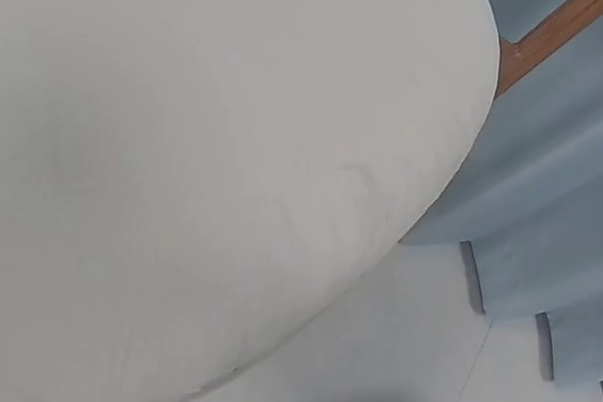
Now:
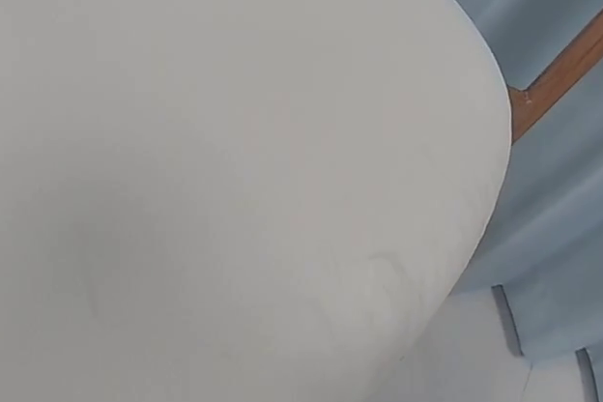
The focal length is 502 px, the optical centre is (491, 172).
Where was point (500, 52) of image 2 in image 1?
[496, 2]
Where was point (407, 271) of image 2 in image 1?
[377, 189]
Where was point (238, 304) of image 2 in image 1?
[203, 196]
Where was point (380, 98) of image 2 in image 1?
[370, 21]
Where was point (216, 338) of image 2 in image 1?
[178, 226]
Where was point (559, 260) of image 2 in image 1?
[529, 222]
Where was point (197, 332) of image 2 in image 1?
[159, 217]
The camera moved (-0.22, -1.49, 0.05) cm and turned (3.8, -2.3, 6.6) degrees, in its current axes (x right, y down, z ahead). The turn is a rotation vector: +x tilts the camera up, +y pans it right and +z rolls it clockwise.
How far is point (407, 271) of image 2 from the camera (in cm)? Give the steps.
In image 1: (377, 189)
Lens distortion: small
With the camera's turn undone = (377, 189) rotated by (-3.8, 2.3, -6.6) degrees = (402, 234)
Shift in y = 234 - 271 = -37 px
Pixels from centre = 234 - 172 = 62 px
Depth = (focal length × move down - pixels from centre × move ahead) / shift = (502 × (-1.49) - 62 × 0.05) / (-37) = (-747.98 - 3.1) / (-37) = -751.08 / (-37) = 20.3 cm
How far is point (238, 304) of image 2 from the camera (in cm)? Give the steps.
In image 1: (203, 196)
Lens distortion: too large to triangulate
Depth by eye ≈ 14.6 cm
